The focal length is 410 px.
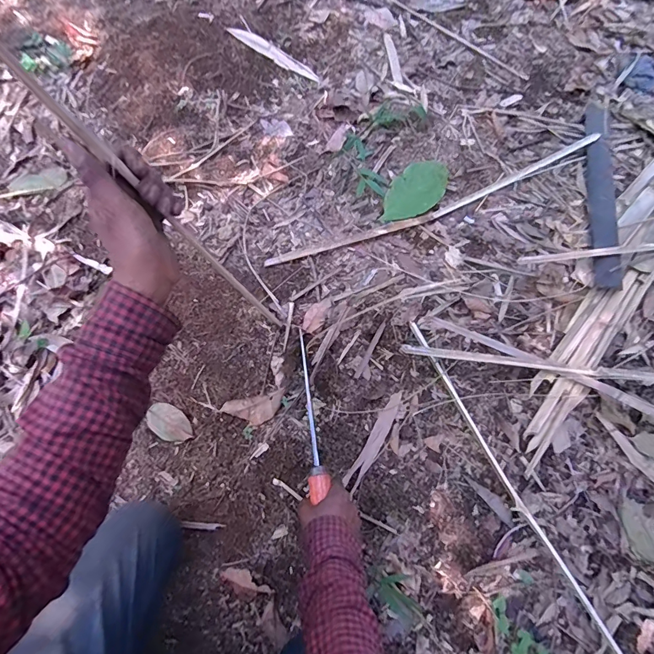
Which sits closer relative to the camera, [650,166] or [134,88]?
[650,166]

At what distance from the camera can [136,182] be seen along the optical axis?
13.26 inches

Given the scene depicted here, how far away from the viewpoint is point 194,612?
0.601 metres

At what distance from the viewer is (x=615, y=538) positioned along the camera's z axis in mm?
611

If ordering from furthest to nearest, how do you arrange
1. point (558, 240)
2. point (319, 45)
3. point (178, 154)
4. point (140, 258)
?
point (319, 45), point (178, 154), point (558, 240), point (140, 258)

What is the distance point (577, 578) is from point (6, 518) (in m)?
0.706

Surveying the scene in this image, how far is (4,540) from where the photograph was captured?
0.900 feet

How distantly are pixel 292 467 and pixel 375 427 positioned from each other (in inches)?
5.88

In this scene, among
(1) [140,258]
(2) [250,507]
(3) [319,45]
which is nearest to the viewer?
(1) [140,258]

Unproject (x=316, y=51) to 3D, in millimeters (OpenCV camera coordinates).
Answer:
(-26, -677, 998)

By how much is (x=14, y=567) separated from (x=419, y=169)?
0.861 metres

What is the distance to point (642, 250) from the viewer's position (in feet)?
2.442

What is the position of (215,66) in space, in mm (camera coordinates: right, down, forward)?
(-262, -611, 953)

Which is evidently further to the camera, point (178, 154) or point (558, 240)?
point (178, 154)

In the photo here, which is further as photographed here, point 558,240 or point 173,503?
point 558,240

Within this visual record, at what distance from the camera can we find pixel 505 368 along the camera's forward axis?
0.716 m

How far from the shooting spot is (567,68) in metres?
0.961

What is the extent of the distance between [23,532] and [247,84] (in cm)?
97.4

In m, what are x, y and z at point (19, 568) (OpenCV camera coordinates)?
(-0.206, 0.162, 0.272)

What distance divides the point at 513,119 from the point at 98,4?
3.698ft

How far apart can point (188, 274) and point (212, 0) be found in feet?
2.564

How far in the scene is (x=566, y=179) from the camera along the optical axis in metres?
0.835

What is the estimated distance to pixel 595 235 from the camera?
0.766 meters
